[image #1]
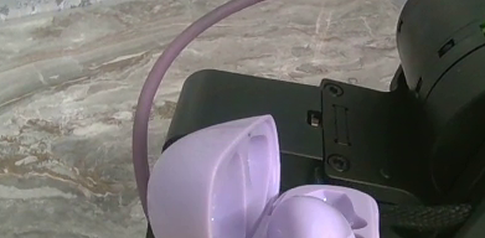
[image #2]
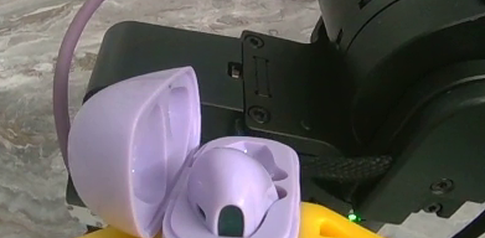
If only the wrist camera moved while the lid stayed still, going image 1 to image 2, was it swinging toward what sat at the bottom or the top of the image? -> the bottom
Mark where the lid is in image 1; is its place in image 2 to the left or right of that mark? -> left
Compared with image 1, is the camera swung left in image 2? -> no
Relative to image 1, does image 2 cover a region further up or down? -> down
